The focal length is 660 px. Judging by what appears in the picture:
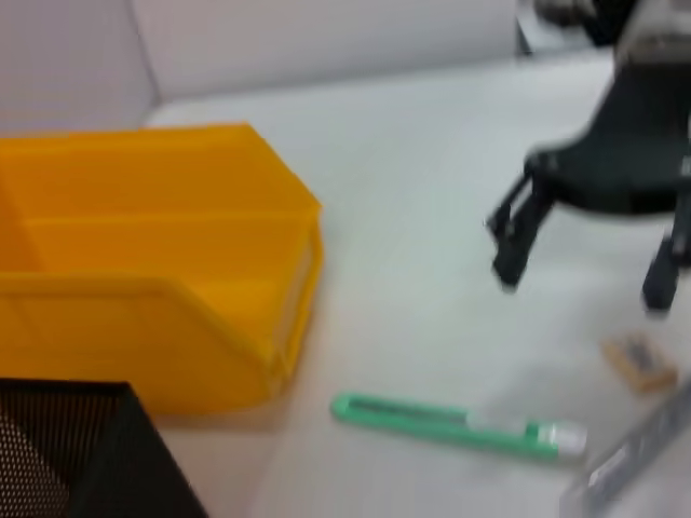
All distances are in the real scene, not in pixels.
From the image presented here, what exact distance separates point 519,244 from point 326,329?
0.470 feet

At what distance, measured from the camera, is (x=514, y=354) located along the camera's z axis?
0.36m

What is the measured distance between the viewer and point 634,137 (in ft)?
0.94

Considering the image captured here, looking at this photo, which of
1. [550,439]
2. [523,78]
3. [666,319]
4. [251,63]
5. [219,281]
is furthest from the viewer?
[251,63]

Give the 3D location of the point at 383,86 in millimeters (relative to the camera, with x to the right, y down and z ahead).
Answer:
(44, -168, 633)

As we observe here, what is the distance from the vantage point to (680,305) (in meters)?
0.36

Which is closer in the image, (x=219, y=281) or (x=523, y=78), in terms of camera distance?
(x=219, y=281)

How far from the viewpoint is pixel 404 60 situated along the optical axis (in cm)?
73.0

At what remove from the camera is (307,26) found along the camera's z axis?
715 millimetres

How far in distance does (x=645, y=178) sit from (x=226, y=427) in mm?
240

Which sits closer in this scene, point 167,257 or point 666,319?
point 666,319

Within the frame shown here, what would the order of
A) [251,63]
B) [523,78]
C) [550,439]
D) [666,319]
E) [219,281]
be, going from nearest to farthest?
[550,439]
[666,319]
[219,281]
[523,78]
[251,63]

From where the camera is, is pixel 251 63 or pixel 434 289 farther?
pixel 251 63

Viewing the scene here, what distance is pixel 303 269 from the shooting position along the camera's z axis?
38.5 centimetres

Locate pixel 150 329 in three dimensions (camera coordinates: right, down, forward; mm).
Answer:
(-91, 33, 319)

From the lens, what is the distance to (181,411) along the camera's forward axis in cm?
37.3

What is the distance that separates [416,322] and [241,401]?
11.3 cm

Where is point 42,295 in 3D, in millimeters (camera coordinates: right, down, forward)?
(-139, 16, 312)

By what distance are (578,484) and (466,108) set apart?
1.185ft

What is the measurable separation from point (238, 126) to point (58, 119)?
260 mm

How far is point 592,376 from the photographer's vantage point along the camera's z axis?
341 mm

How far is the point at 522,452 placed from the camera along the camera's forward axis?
12.43 inches

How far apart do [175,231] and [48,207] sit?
0.290 feet
